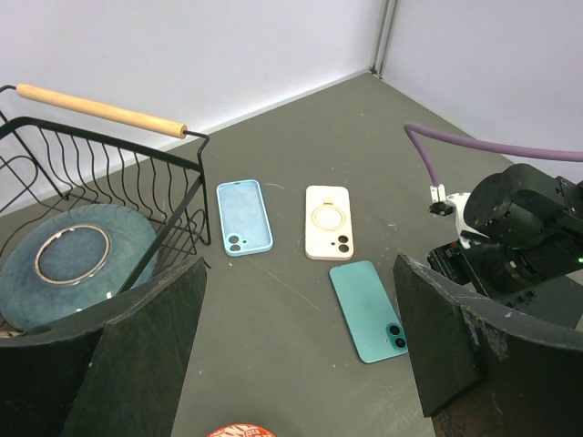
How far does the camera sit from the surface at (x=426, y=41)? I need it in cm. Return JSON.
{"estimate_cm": 82.2}

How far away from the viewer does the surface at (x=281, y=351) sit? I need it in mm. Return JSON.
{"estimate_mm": 464}

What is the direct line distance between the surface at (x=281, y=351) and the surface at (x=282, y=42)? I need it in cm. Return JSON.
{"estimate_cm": 61.9}

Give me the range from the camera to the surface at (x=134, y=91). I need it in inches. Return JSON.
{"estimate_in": 24.7}

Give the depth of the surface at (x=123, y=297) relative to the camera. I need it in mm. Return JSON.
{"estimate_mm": 99}

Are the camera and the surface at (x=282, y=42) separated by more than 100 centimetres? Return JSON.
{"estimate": false}

